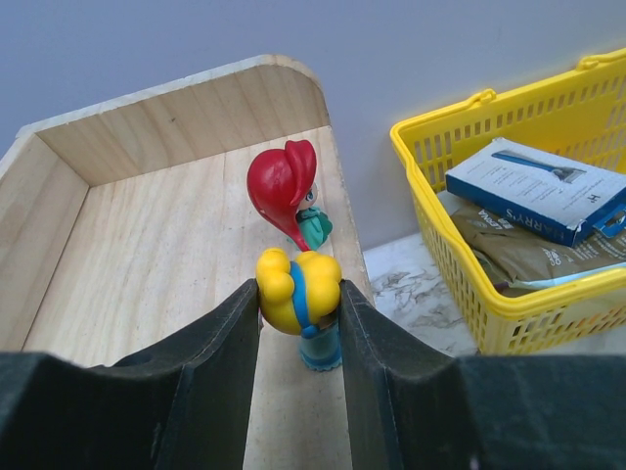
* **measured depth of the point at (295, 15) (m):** 0.42
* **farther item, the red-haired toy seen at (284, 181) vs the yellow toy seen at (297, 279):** red-haired toy
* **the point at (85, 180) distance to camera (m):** 0.28
